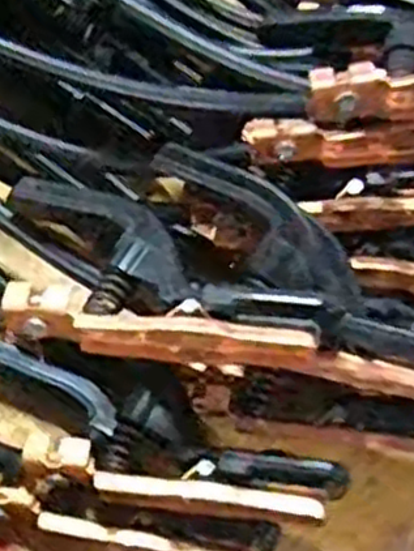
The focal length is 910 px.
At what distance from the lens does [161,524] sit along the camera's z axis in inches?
12.20

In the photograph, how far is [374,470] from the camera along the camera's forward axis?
1.120ft

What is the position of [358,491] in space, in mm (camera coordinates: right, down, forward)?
(52, 74, 339)

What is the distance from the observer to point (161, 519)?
0.310 metres

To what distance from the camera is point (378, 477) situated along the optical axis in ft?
1.117

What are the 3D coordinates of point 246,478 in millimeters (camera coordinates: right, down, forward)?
(11, 61, 290)

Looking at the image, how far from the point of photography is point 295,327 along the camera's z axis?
26.7cm

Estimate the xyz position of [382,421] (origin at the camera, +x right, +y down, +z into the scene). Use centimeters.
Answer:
(5.7, 4.7, 31.6)

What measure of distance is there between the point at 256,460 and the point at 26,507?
0.076m

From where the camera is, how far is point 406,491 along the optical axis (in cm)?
33.9

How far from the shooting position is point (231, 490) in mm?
292

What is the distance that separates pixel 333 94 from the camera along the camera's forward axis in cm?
29.6

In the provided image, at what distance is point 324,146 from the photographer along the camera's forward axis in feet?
1.078

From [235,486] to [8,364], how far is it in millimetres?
93
